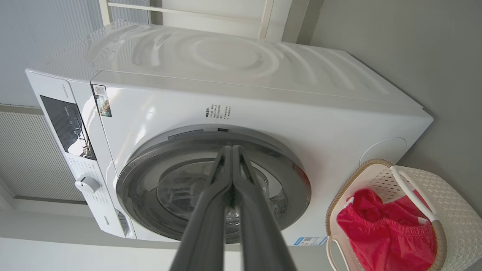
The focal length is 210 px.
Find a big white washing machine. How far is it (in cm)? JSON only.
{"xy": [157, 94], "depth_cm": 39.0}
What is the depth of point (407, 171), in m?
0.375
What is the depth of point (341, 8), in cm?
85.4
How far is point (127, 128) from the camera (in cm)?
43.8
